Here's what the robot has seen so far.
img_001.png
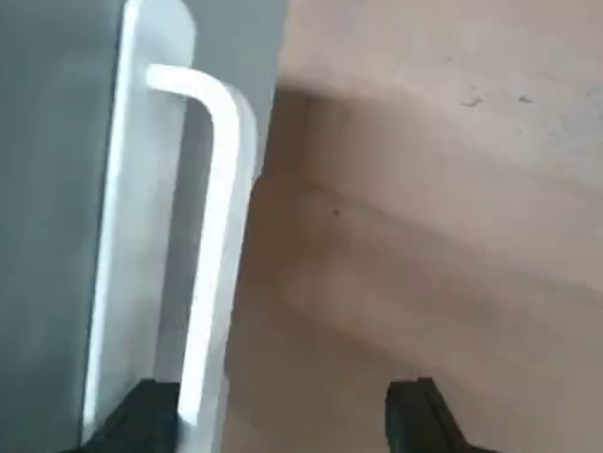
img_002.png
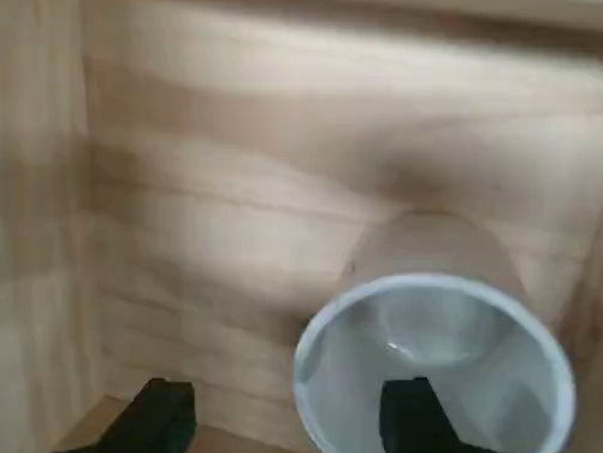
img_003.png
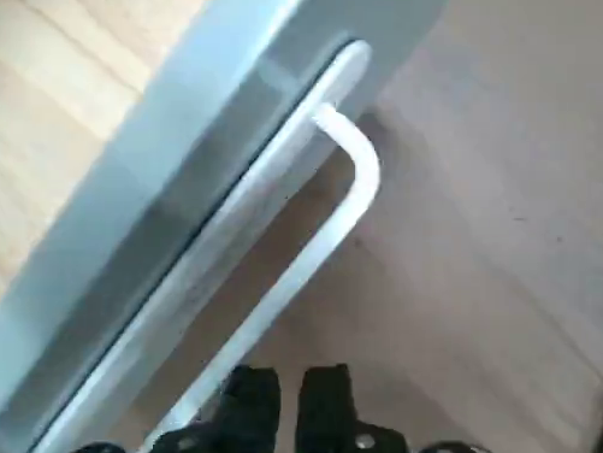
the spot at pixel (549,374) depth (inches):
14.4
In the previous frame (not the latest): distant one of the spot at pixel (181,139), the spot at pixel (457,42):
spot at pixel (181,139)
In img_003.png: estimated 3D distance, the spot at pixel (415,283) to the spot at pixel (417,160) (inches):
4.0
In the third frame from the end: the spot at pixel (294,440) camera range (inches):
16.3
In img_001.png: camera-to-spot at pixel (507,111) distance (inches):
12.9
